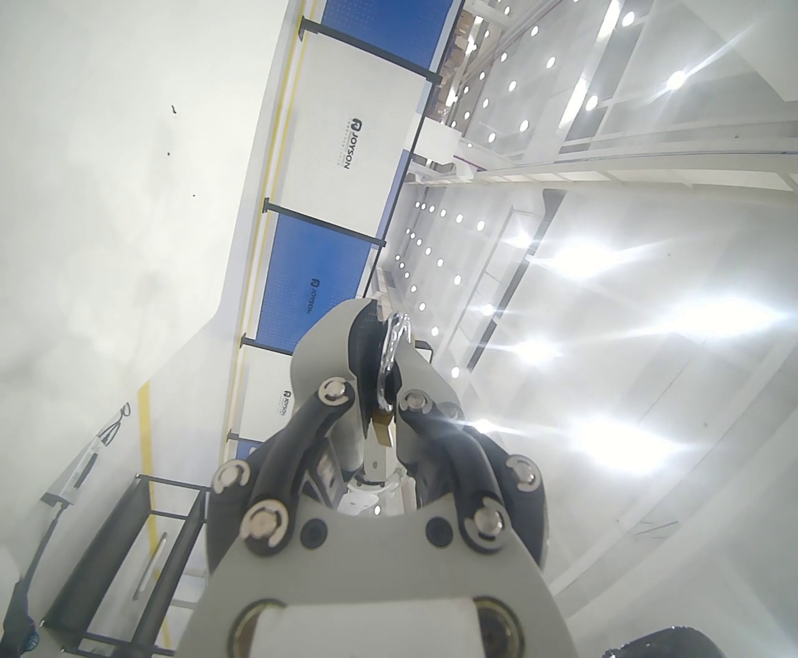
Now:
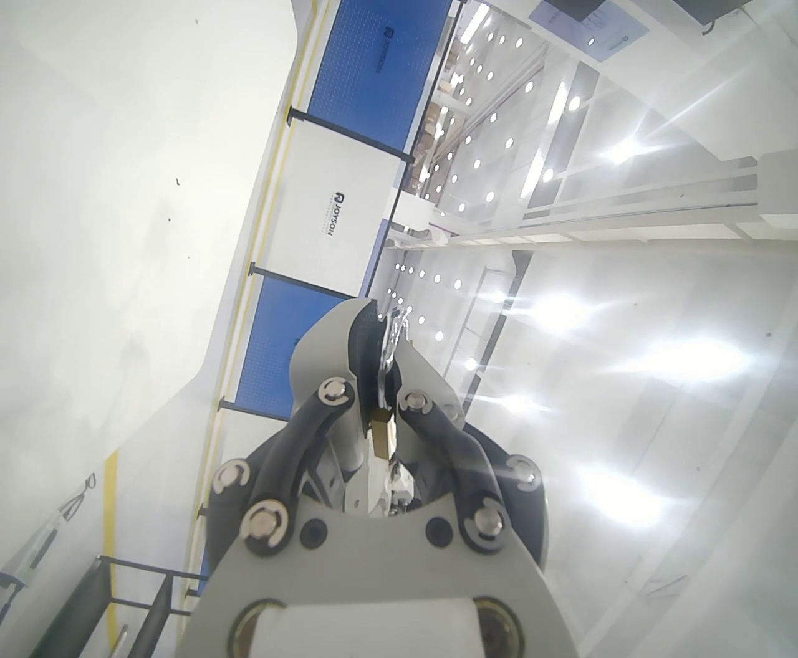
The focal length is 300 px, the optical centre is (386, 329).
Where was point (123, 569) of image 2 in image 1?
[160, 485]
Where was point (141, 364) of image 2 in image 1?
[157, 306]
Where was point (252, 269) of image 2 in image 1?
[266, 205]
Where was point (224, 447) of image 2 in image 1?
[248, 382]
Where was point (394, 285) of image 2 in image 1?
[414, 224]
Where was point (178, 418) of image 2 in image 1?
[203, 353]
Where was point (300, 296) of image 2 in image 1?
[316, 235]
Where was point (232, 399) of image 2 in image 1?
[253, 336]
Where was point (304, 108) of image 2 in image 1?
[318, 18]
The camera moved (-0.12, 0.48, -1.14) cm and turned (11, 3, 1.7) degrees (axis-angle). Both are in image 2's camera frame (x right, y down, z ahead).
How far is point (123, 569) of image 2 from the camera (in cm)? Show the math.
Same point in image 1: (160, 485)
Lens distortion: too large to triangulate
Depth ≈ 171.9 cm
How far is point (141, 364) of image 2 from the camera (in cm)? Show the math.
Same point in image 1: (157, 306)
Lens distortion: too large to triangulate
Depth ≈ 33.4 cm
